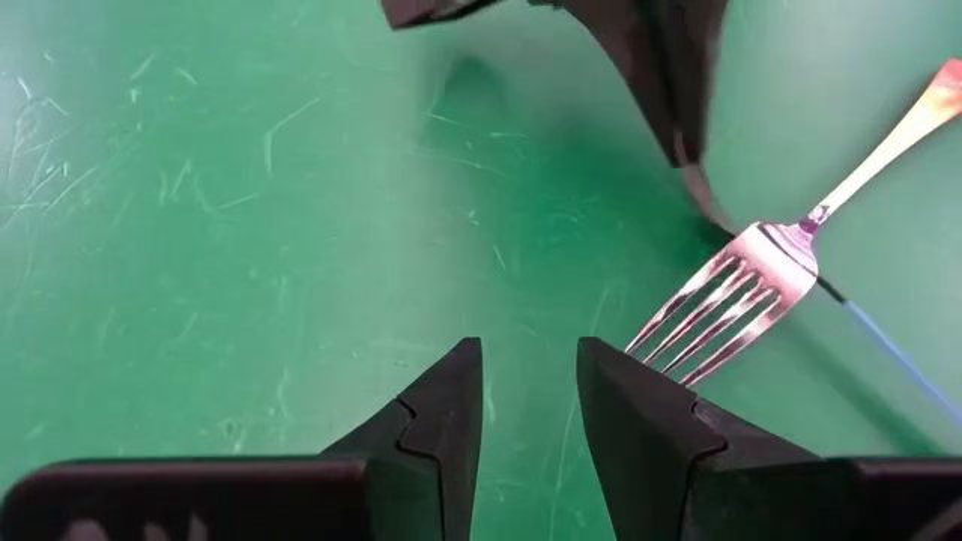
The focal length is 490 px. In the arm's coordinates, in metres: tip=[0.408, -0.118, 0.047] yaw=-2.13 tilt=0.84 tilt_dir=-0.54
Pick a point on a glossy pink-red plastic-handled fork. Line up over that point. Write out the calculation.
Glossy pink-red plastic-handled fork: at (767, 260)
Going straight down, the gripper lands at: (521, 407)
Error right in the picture ≈ 0.082 m
Error up in the picture ≈ 0.044 m
Picture right, in the arm's axes = (cos(yaw), sin(yaw)) = (cos(-2.13), sin(-2.13)) = (-0.531, -0.848)
Picture up, in the arm's axes = (-sin(yaw), cos(yaw)) = (0.848, -0.531)
Move = error right * picture right + error up * picture up = 0.082 * (-0.531, -0.848) + 0.044 * (0.848, -0.531) = (-0.006, -0.093) m
New position = tip + move = (0.408, -0.118) + (-0.006, -0.093) = (0.402, -0.211) m
Length of the move = sqrt((-0.006)^2 + (-0.093)^2) = 0.093 m
Already lined up (within 0.02 m)? 0.093 >= 0.02, so no
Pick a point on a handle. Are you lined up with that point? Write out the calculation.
Handle: at (937, 107)
Going straight down, the gripper lands at: (521, 407)
Error right in the picture ≈ 0.168 m
Error up in the picture ≈ 0.114 m
Picture right, in the arm's axes = (cos(yaw), sin(yaw)) = (cos(-2.13), sin(-2.13)) = (-0.531, -0.848)
Picture up, in the arm's axes = (-sin(yaw), cos(yaw)) = (0.848, -0.531)
Move = error right * picture right + error up * picture up = 0.168 * (-0.531, -0.848) + 0.114 * (0.848, -0.531) = (0.007, -0.203) m
New position = tip + move = (0.408, -0.118) + (0.007, -0.203) = (0.415, -0.321) m
Length of the move = sqrt(0.007^2 + (-0.203)^2) = 0.203 m
Lined up (within 0.02 m)? 0.203 >= 0.02, so no
